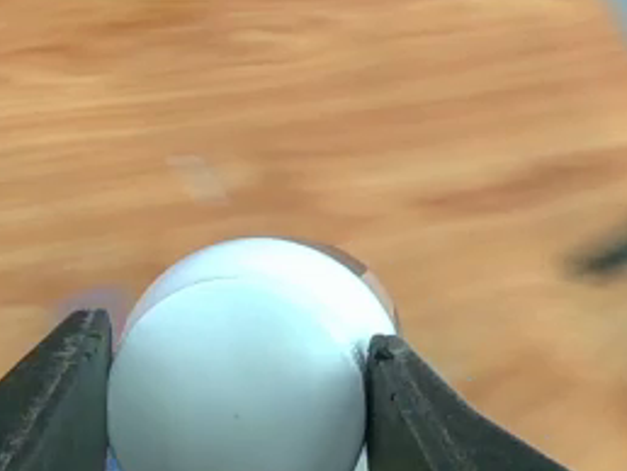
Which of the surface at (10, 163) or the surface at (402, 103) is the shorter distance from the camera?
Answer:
the surface at (10, 163)
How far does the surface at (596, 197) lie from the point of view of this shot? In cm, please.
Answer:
56.5 centimeters
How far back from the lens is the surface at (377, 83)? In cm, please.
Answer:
50.3 centimeters
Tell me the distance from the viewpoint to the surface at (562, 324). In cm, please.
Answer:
50.5 centimeters
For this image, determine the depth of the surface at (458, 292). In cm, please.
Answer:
47.4 centimeters
